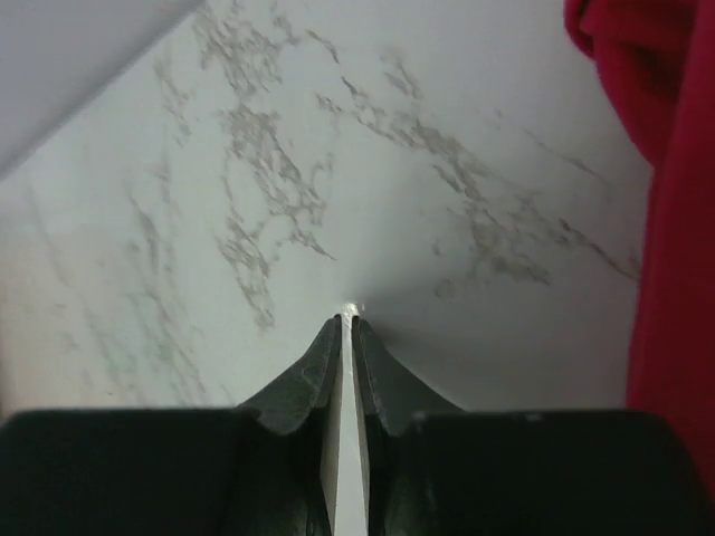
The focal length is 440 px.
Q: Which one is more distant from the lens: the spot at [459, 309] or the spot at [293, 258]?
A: The spot at [293, 258] sits farther back.
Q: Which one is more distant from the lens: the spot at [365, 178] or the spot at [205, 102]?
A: The spot at [205, 102] sits farther back.
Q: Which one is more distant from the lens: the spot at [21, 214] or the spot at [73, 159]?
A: The spot at [21, 214] sits farther back.
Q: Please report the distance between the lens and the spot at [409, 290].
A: Somewhere near 140 mm.
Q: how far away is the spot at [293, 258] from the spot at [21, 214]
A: It comes to 315 mm.
